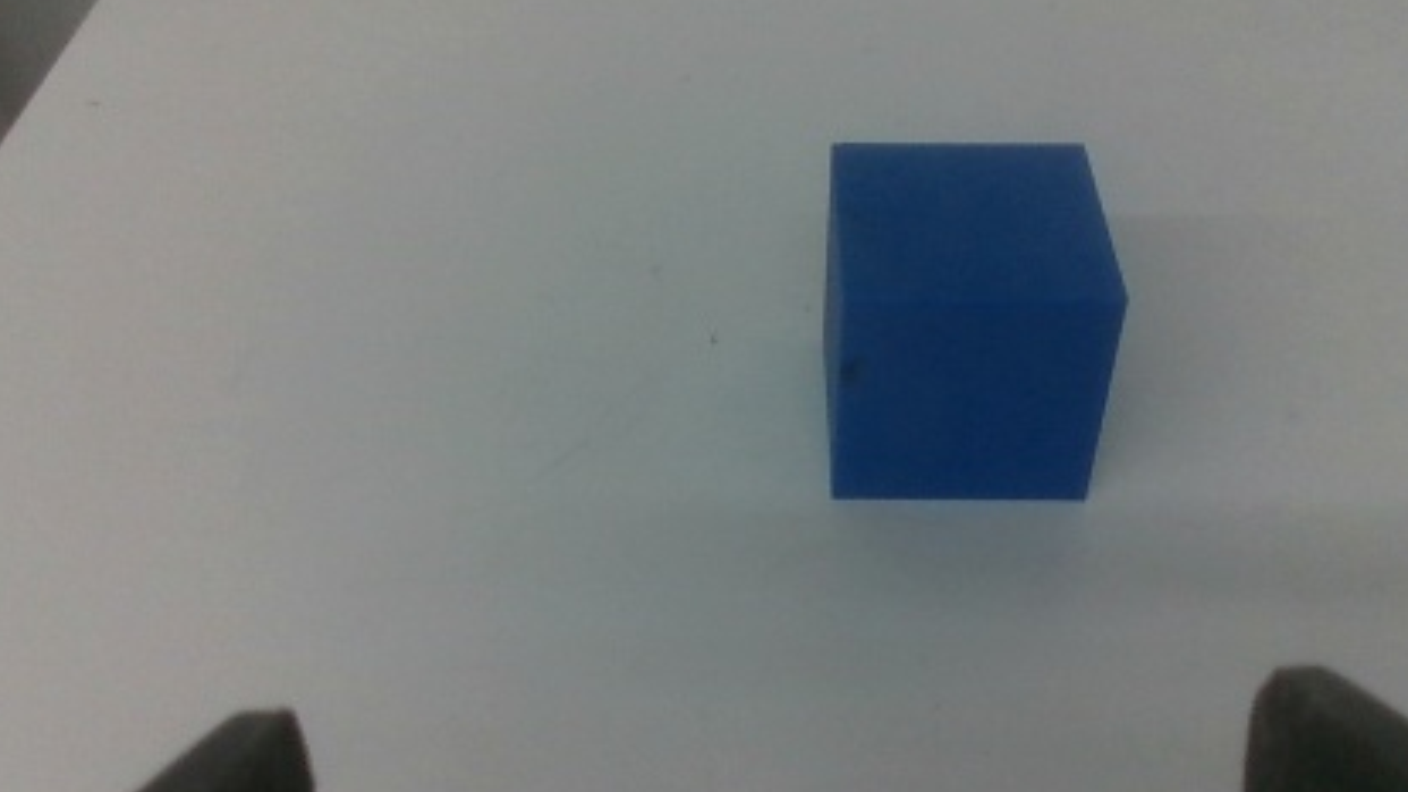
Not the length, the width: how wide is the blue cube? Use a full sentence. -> For the blue cube, the width is 4.9 centimetres.
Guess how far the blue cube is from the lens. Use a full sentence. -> The range from the camera to the blue cube is 25.7 centimetres.
